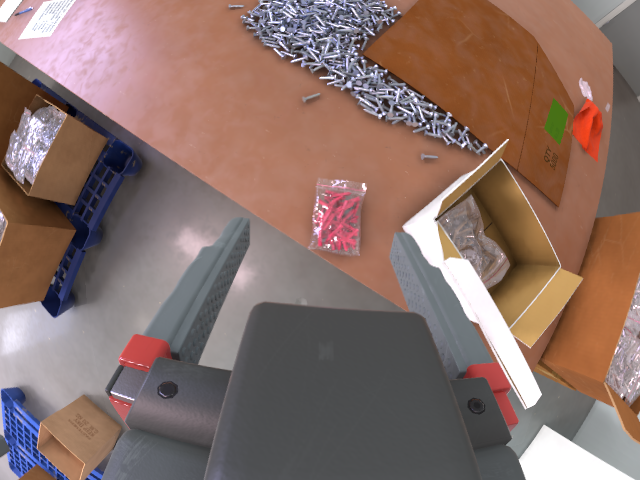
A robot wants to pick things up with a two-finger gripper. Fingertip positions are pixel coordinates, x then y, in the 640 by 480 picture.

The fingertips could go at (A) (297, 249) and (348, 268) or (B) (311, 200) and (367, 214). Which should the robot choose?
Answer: B

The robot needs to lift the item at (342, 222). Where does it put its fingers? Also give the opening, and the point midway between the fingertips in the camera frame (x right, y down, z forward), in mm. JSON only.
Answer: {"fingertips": [[313, 210], [363, 230]], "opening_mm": 81, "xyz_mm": [28, -29, 453]}

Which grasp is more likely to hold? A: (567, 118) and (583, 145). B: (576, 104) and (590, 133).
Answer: B

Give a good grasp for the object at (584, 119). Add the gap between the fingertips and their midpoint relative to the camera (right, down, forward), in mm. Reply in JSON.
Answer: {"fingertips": [[579, 116], [590, 137]], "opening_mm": 60, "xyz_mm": [655, -279, 499]}

